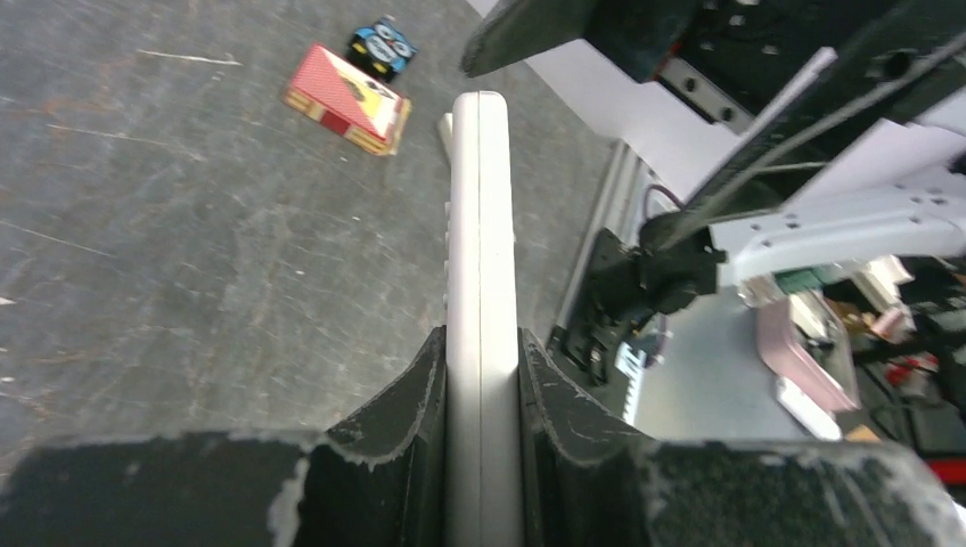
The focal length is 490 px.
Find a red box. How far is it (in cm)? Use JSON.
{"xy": [349, 99], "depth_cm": 43.0}
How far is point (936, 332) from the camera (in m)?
3.30
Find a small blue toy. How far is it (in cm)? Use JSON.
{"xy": [382, 45], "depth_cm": 48.6}
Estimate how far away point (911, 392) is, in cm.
356.3
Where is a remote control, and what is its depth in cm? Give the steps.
Position in the image: (477, 228)
Edges: (447, 319), (516, 319)
Size in the image = 516 - 447 = 69 px
True size ≈ 1.6 cm
Distance from the camera = focal length × true size / size in the image = 490 × 1.6 / 69 = 11.4 cm
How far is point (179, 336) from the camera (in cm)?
30.3
